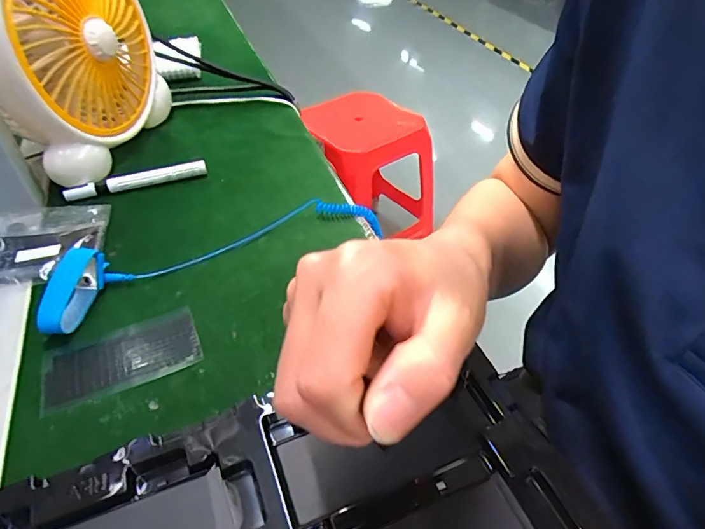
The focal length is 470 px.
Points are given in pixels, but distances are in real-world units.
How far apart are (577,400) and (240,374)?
22.1 centimetres

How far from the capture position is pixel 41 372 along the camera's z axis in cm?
34.1

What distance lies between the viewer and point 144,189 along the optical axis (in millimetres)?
504

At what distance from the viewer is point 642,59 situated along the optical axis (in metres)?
0.215

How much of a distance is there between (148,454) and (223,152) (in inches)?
15.09

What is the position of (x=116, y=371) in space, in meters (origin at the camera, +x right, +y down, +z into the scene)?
(-0.170, 0.077, 0.339)

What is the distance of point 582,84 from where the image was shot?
257 millimetres

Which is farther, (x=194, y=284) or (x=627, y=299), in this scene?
(x=194, y=284)

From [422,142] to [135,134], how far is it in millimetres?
853

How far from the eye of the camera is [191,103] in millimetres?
639

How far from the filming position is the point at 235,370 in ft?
1.118

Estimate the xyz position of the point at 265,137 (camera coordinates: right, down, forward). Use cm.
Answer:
(-10.7, -15.6, 58.1)

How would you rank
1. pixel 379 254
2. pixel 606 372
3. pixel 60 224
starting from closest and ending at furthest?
pixel 379 254 → pixel 606 372 → pixel 60 224

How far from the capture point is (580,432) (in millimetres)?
283

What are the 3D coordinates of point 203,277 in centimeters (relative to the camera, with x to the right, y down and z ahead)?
(-12.7, 1.1, 40.3)

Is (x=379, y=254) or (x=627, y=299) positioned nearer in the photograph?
(x=379, y=254)

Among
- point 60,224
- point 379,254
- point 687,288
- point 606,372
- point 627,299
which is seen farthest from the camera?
point 60,224

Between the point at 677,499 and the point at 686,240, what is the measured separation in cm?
12.8

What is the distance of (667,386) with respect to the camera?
201 mm

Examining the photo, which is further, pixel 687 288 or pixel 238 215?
pixel 238 215

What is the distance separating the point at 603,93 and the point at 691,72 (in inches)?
1.98

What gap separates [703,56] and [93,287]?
1.399 feet

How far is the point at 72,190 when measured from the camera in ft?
1.573
